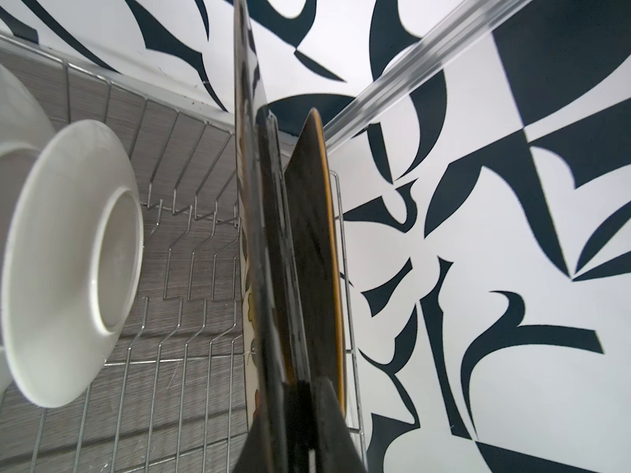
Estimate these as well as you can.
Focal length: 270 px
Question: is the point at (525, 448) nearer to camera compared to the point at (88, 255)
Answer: nope

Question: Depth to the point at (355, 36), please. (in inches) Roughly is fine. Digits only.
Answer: 14

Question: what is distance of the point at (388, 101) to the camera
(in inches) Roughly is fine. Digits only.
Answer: 17

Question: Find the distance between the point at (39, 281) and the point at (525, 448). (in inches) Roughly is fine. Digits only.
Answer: 18

